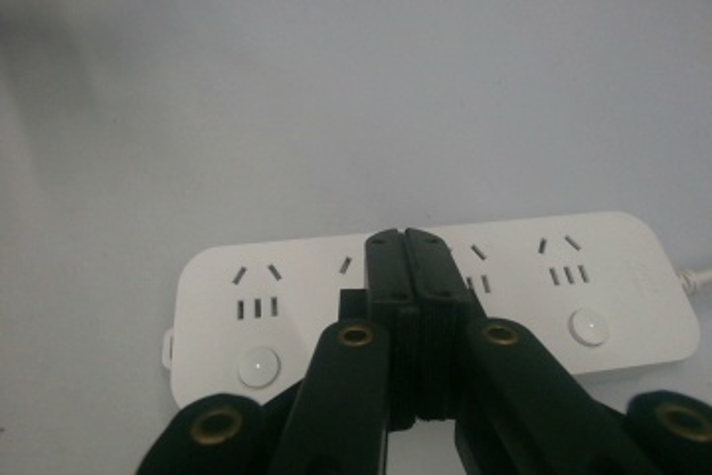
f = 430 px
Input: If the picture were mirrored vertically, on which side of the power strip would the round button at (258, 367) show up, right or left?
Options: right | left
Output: left
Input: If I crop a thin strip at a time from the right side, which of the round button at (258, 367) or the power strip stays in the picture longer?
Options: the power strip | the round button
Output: the round button
